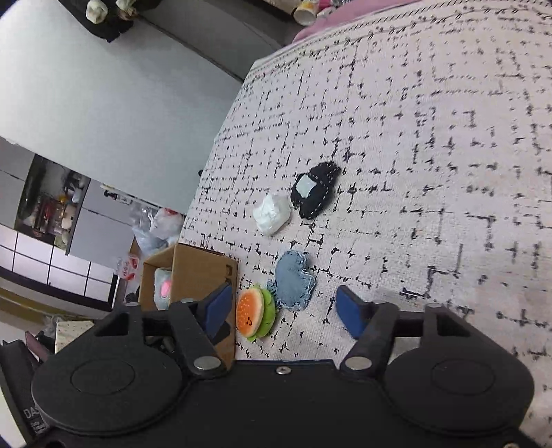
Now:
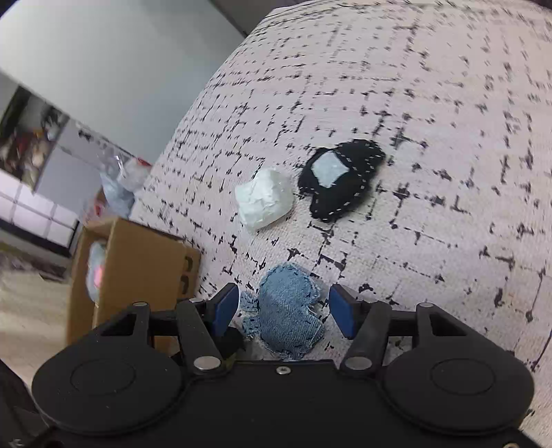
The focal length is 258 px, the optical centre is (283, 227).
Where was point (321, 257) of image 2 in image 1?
[309, 240]
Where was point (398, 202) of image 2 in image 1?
[351, 196]
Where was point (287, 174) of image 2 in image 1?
[284, 195]
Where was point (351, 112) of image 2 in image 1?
[318, 144]
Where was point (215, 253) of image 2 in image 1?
[247, 259]
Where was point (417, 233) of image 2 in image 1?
[363, 211]
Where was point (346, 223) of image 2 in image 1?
[322, 216]
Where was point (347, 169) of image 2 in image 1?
[315, 183]
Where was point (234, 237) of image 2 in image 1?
[257, 244]
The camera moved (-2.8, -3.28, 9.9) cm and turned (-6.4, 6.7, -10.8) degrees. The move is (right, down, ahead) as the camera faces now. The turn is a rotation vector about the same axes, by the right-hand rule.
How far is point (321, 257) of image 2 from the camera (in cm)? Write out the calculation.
In image 1: (309, 240)
Lens distortion: small
Without the rotation = (309, 240) rotated by (6.4, -6.7, 10.8) degrees = (279, 213)
Disparity in y = 213 - 257 = -44 px
Pixels from centre = 213 - 227 = -14 px
Depth = (focal length * move down - pixels from centre * move ahead) / disparity = (258 * (-3.28) - (-14) * 9.9) / (-44) = (-846.24 - (-138.6)) / (-44) = -707.64 / (-44) = 16.1 cm
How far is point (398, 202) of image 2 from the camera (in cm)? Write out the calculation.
In image 1: (351, 196)
Lens distortion: too large to triangulate
Depth ≈ 14.9 cm
